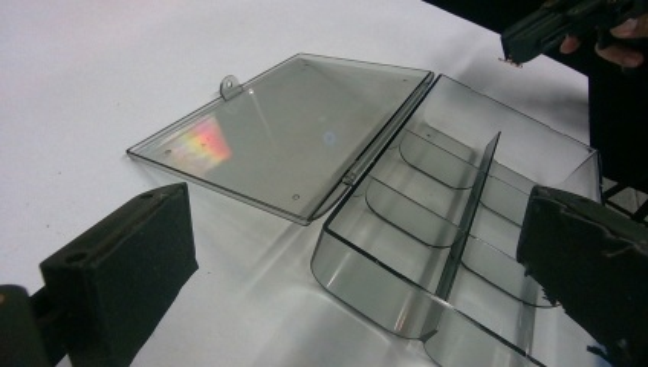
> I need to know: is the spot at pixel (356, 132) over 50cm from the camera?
No.
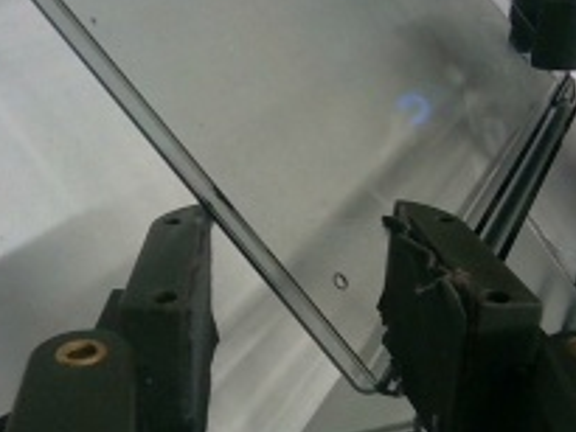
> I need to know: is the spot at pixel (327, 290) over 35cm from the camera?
No.
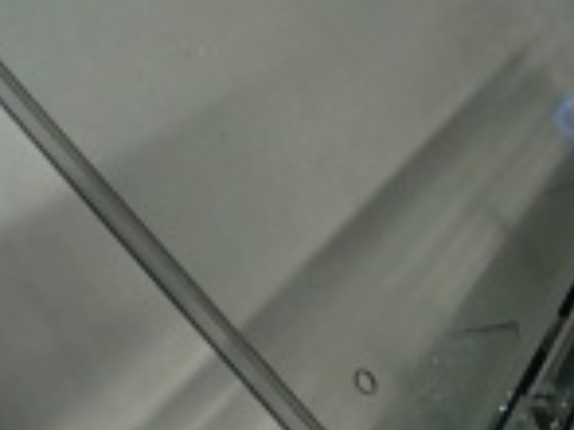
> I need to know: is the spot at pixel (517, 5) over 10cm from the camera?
Yes.
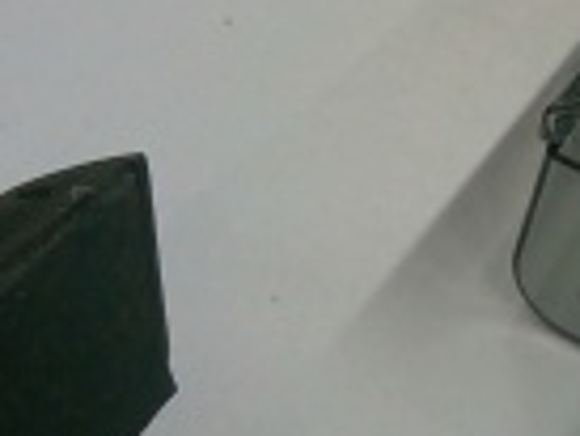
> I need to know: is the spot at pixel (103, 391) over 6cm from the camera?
Yes.
